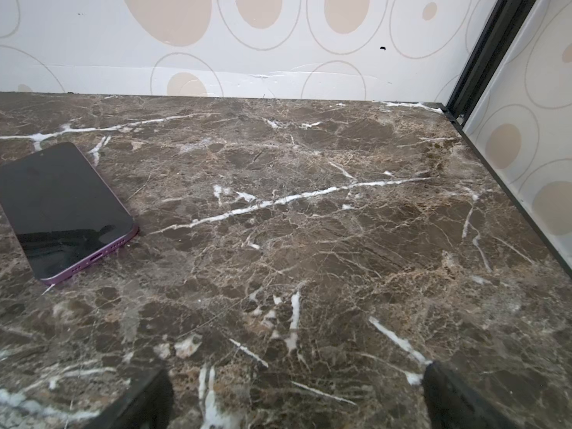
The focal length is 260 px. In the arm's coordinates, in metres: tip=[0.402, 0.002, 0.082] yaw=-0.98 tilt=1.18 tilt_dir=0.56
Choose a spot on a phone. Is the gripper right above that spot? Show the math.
Phone: at (71, 221)
Going straight down, the gripper lands at: (290, 411)
Offset right in the image: about -0.177 m
Offset up in the image: about 0.120 m
Image right, in the arm's axes = (cos(yaw), sin(yaw)) = (cos(-0.98), sin(-0.98)) = (0.557, -0.830)
Image up, in the arm's axes = (-sin(yaw), cos(yaw)) = (0.830, 0.557)
Move = offset right * image right + offset up * image up = -0.177 * (0.557, -0.830) + 0.120 * (0.830, 0.557) = (0.001, 0.214) m
Target = tip + move = (0.402, 0.002) + (0.001, 0.214) = (0.403, 0.216) m
Distance to move = sqrt(0.001^2 + 0.214^2) = 0.214 m
Lined up (within 0.02 m)? 0.214 >= 0.02, so no
